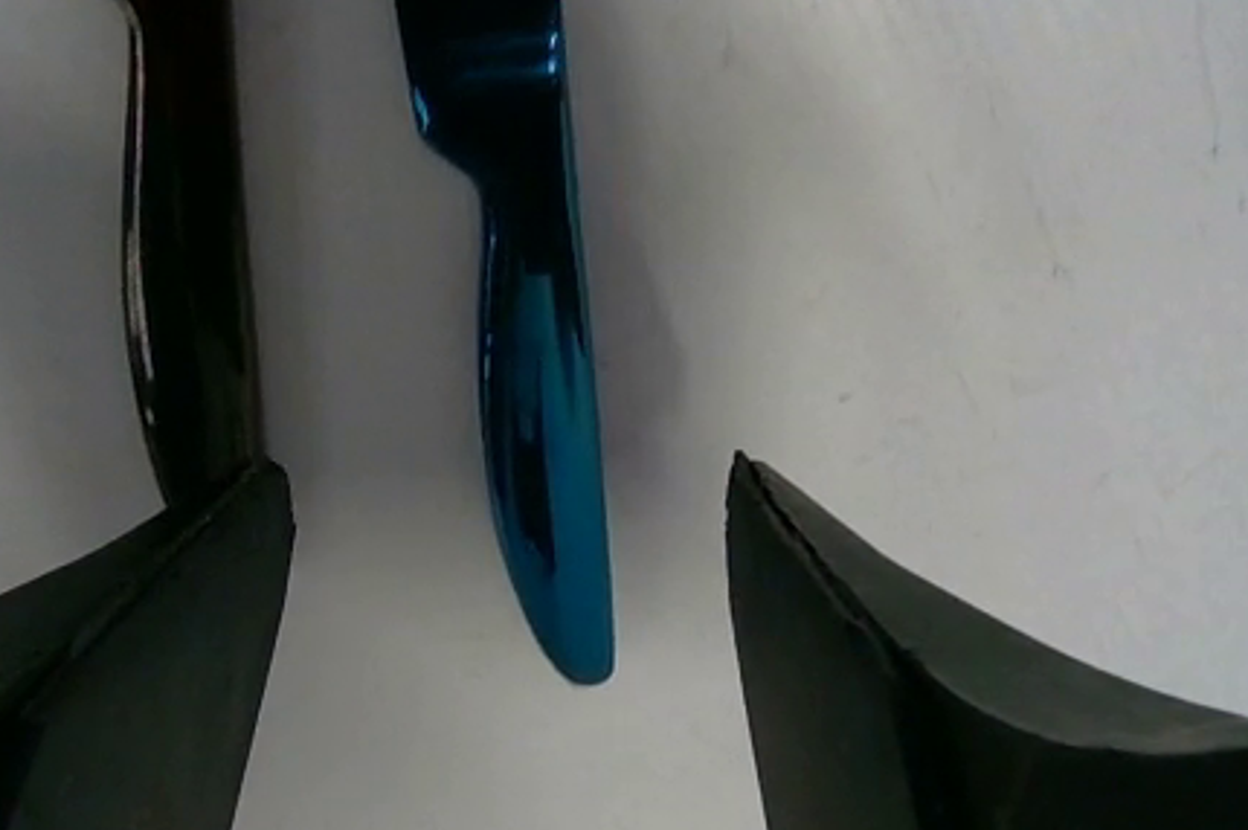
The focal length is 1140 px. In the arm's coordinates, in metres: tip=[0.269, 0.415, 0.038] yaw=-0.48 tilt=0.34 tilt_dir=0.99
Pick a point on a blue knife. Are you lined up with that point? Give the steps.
Blue knife: pixel (503, 74)
Where the gripper would land: (507, 413)
Offset right in the image ~ 0.001 m
Offset up in the image ~ 0.049 m
Image right, in the arm's axes = (cos(yaw), sin(yaw)) = (cos(-0.48), sin(-0.48)) = (0.887, -0.462)
Image up, in the arm's axes = (-sin(yaw), cos(yaw)) = (0.462, 0.887)
Move = offset right * image right + offset up * image up = 0.001 * (0.887, -0.462) + 0.049 * (0.462, 0.887) = (0.024, 0.043) m
Target = tip + move = (0.269, 0.415) + (0.024, 0.043) = (0.293, 0.458) m
Length of the move = sqrt(0.024**2 + 0.043**2) = 0.049 m
Lined up (within 0.02 m)? 0.049 >= 0.02, so no
